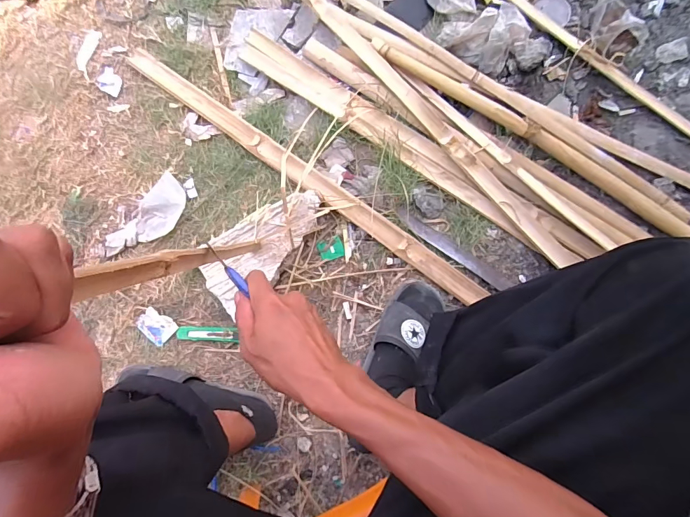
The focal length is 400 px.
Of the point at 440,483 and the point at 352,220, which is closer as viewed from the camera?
the point at 440,483

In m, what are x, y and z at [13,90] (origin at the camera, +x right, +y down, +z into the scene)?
(-0.618, -0.314, 0.716)

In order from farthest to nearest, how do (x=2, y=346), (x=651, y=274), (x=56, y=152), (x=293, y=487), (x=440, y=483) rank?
(x=56, y=152)
(x=293, y=487)
(x=651, y=274)
(x=440, y=483)
(x=2, y=346)

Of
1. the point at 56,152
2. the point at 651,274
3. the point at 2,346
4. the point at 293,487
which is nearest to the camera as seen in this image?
the point at 2,346

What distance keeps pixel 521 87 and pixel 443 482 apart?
28.50 inches

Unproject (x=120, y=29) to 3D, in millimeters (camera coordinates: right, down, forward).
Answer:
(-431, -441, 739)

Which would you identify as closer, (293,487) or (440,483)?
(440,483)

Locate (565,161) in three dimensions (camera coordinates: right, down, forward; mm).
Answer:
(383, -169, 705)

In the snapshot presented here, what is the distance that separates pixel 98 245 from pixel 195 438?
1.427ft

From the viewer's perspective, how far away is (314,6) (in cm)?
71.5

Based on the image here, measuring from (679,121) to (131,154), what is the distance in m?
0.99

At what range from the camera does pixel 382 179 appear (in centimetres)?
69.6

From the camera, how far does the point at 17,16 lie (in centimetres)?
74.1

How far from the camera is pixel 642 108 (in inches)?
29.28

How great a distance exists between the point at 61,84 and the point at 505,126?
2.677 feet

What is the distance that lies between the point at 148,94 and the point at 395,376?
0.66 meters

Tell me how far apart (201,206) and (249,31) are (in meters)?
0.34

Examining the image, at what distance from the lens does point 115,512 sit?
307 mm

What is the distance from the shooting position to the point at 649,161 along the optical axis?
694 millimetres

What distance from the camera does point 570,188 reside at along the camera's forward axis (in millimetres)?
702

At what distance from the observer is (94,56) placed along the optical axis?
73.1cm

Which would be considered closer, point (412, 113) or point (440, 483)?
point (440, 483)

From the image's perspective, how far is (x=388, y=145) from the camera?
2.252ft
